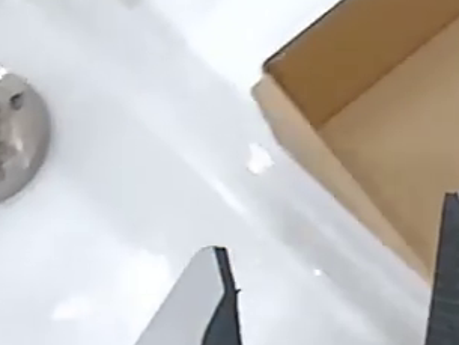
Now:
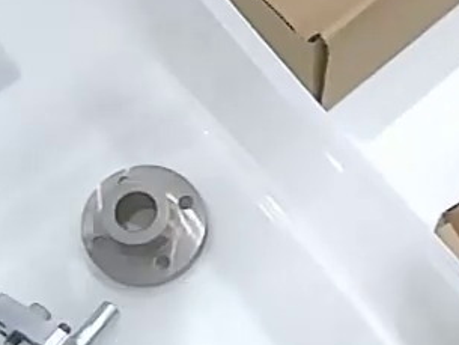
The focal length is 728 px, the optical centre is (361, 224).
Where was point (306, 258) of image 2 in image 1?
[163, 144]
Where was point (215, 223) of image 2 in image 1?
[58, 120]
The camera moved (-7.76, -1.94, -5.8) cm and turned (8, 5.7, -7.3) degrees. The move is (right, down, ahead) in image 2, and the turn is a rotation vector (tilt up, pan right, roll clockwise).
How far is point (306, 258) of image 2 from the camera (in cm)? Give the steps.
In image 1: (163, 144)
Lens distortion: small
With the camera's turn undone = (163, 144) rotated by (-8, -5.7, 7.3) degrees = (91, 215)
Parallax in x = 91 − 306 = -215 px
Pixels from centre = 91 − 361 = -270 px
Depth = (focal length × move right − pixels from centre × move ahead) / parallax = (728 × (-7.76) − (-270) × (-5.8)) / (-215) = (-5649.28 − 1566) / (-215) = -7215.28 / (-215) = 33.6 cm
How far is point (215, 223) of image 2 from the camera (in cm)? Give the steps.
In image 1: (58, 120)
Lens distortion: small
With the camera's turn undone = (58, 120) rotated by (-8, -5.7, 7.3) degrees = (-16, 176)
Parallax in x = -16 − 215 = -231 px
Pixels from centre = -16 − 361 = -377 px
Depth = (focal length × move right − pixels from centre × move ahead) / parallax = (728 × (-7.76) − (-377) × (-5.8)) / (-231) = (-5649.28 − 2186.6) / (-231) = -7835.88 / (-231) = 33.9 cm
